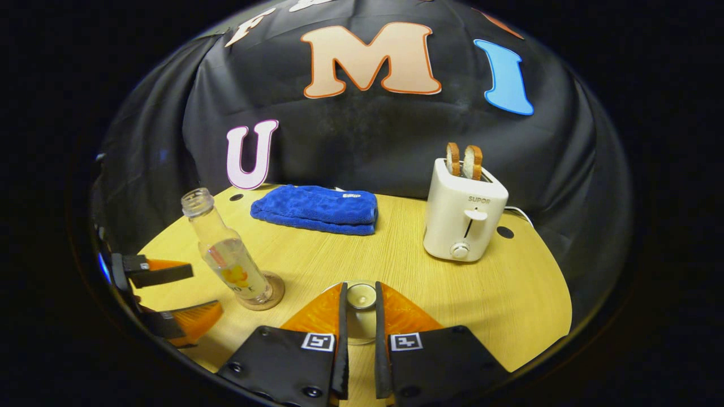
Tell me the distance between the camera and the bottle at (x=226, y=255). (Unit: cm) Round it.
Answer: 16
Tell me the distance between the camera and the lid at (x=361, y=331). (Unit: cm) Round it.
Answer: 10
Tell me the distance between the camera and the point at (x=244, y=98). (Unit: cm) Round it.
Answer: 44
Tell me the distance between the camera and the point at (x=428, y=142). (Unit: cm) Round it.
Answer: 45
Tell me the distance between the camera and the point at (x=251, y=180). (Unit: cm) Round it.
Answer: 58
Tell me the distance between the camera and the point at (x=291, y=242). (Unit: cm) Round it.
Answer: 37
is the point at (x=272, y=295) further away than 36 cm from cam
Answer: No
does the point at (x=269, y=128) sit further than 20 cm away from the lens
Answer: Yes
